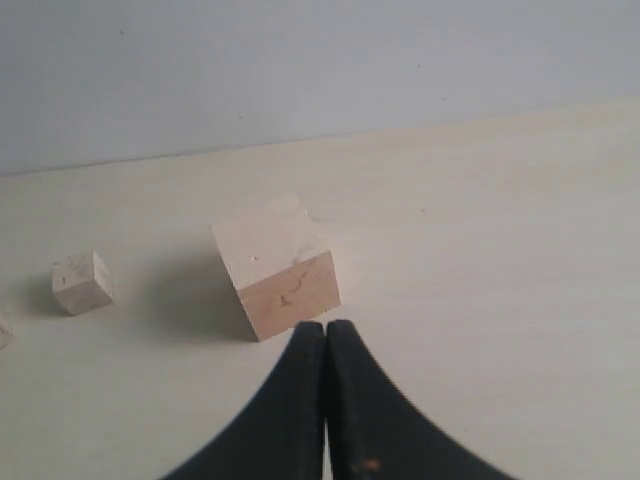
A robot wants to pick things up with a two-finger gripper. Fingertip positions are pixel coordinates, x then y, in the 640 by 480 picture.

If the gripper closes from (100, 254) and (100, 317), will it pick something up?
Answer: Yes

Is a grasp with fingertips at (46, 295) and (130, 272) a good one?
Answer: Yes

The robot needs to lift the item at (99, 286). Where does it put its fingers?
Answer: [[49, 296], [127, 277]]

